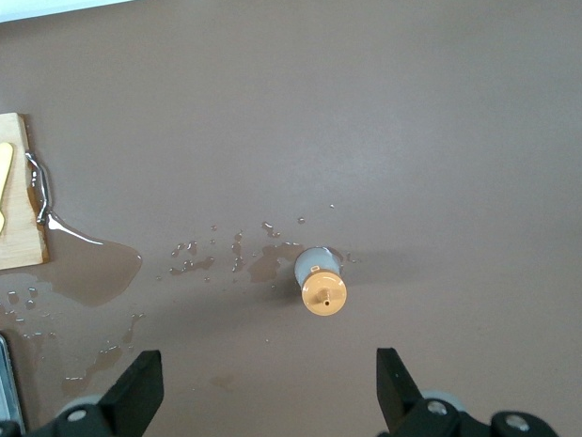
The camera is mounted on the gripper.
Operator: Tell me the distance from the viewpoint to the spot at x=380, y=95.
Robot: About 57.8 cm.
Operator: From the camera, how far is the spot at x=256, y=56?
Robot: About 57.6 cm.
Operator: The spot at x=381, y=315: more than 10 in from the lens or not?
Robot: Yes.
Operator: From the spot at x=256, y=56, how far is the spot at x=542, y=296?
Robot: About 60.8 cm.
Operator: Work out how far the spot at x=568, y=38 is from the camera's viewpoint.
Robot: About 57.1 cm.
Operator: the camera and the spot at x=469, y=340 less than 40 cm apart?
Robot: No.
